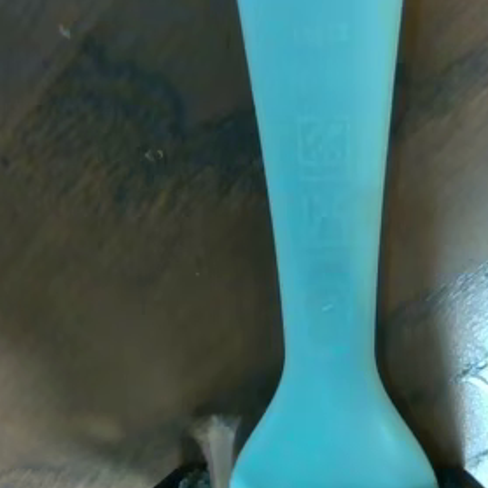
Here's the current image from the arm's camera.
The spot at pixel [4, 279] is 0 millimeters above the table.
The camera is 70 millimeters above the table.
